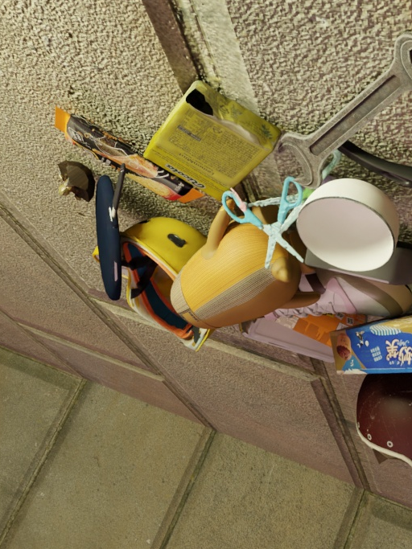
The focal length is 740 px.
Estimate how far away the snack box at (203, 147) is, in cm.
89.6
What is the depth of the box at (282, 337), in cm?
133.7
